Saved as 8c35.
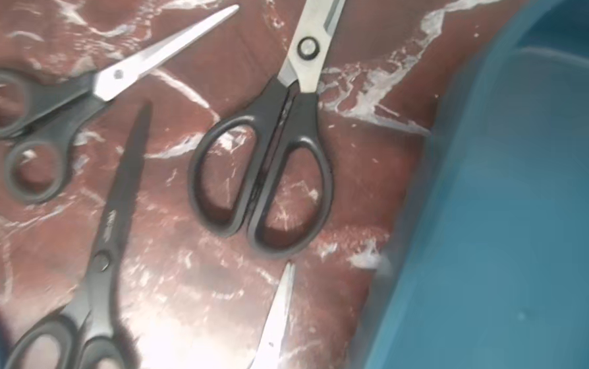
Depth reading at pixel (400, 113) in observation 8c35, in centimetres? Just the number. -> 21.5
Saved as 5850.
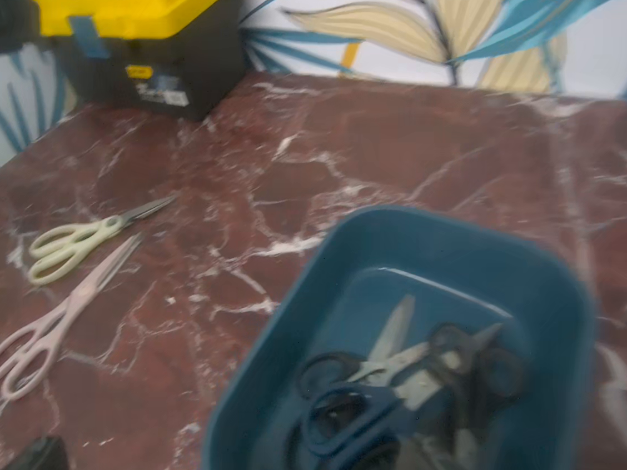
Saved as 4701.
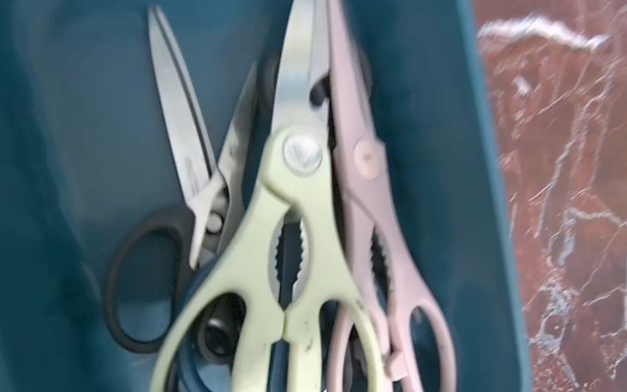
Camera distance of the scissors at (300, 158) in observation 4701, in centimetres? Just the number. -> 15.2
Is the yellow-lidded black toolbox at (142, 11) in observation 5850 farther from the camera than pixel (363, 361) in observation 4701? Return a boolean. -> True
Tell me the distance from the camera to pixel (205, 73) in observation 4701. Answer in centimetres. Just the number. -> 17.5
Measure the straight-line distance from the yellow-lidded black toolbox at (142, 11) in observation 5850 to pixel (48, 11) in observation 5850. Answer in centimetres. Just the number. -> 21.9
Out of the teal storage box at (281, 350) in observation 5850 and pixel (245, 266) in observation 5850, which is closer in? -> teal storage box at (281, 350) in observation 5850
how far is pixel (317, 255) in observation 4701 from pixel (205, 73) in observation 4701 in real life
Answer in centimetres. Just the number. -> 8.7
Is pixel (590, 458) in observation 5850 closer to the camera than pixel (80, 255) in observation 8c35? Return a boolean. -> False
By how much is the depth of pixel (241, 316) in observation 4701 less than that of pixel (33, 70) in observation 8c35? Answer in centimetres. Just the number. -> 5.1
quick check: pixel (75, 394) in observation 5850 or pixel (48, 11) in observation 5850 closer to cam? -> pixel (75, 394) in observation 5850
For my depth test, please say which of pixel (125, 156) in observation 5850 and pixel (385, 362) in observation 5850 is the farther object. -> pixel (125, 156) in observation 5850
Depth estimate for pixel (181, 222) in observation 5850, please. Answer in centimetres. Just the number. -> 42.6
